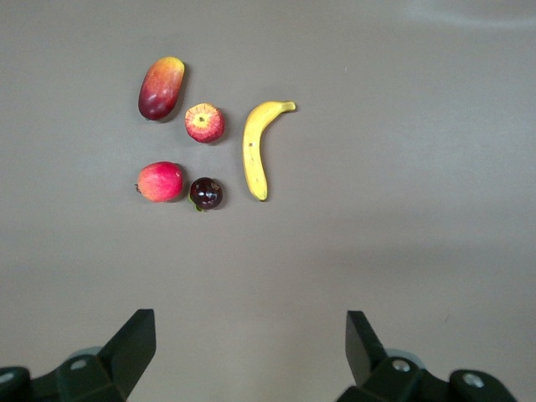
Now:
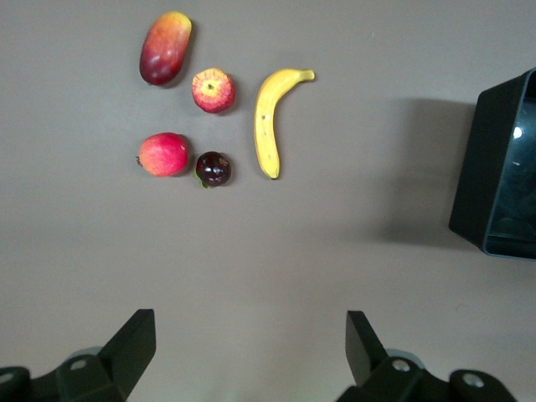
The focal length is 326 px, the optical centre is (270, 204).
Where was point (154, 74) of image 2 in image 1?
[151, 111]
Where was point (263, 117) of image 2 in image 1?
[250, 145]
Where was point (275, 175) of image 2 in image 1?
[264, 197]
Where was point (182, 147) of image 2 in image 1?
[177, 174]
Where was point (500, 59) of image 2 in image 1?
[461, 86]
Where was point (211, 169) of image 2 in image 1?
[204, 193]
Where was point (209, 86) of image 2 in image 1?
[200, 119]
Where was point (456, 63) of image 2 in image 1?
[423, 90]
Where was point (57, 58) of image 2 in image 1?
[66, 100]
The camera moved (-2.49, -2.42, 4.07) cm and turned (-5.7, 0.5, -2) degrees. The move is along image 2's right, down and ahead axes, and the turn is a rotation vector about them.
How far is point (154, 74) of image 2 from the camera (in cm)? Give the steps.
Match in image 1: (151, 111)
Lens distortion: small
With the camera's turn undone = (151, 111) rotated by (5.7, -0.5, 2) degrees = (148, 70)
Parallax in x = 148 - 154 = -6 px, too small to triangulate
Depth by eye ≈ 51.9 cm
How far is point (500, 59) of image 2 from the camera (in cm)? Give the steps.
Match in image 1: (461, 86)
Lens distortion: small
With the camera's turn undone = (461, 86) rotated by (5.7, -0.5, 2) degrees = (470, 56)
Parallax in x = 470 - 500 = -30 px
Pixels from centre = 470 - 270 = 200 px
Depth = (focal length · move right - pixels from centre · move ahead) / parallax = (326 · (-2.49) - 200 · 4.07) / (-30) = (-811.74 - 814) / (-30) = -1625.74 / (-30) = 54.2 cm
